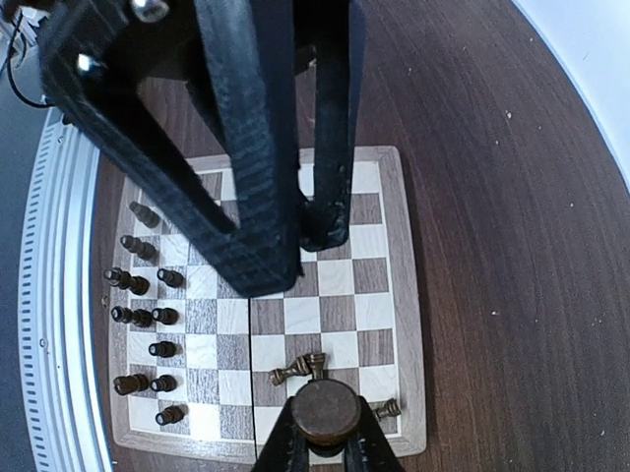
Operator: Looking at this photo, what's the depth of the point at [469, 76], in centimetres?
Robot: 38.4 centimetres.
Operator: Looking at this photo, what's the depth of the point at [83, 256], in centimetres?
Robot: 31.3 centimetres.
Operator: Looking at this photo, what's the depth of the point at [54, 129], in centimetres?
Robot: 36.9 centimetres.
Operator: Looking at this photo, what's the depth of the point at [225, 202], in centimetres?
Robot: 30.2 centimetres.
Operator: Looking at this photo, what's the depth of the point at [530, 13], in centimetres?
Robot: 44.8 centimetres.
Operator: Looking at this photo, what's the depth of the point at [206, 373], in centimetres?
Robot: 25.5 centimetres.
